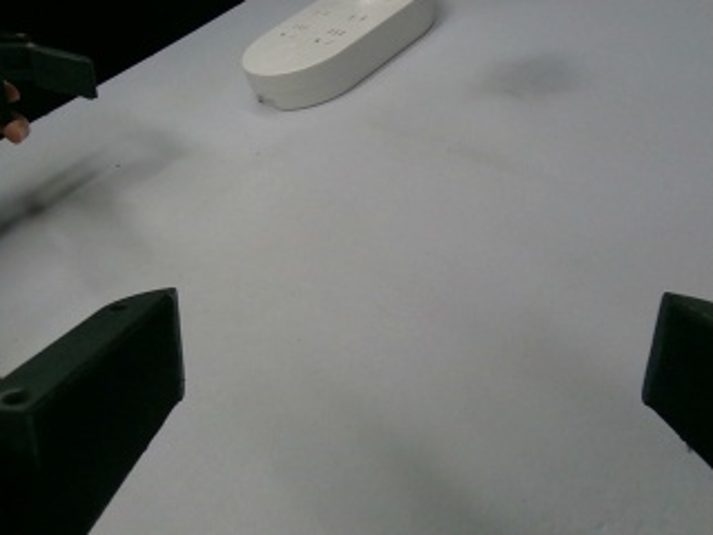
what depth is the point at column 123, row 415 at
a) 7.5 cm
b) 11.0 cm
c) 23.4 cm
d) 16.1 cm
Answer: a)
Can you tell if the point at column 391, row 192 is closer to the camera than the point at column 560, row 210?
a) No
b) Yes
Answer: a)
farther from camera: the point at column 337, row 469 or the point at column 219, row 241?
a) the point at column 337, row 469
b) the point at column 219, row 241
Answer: b)
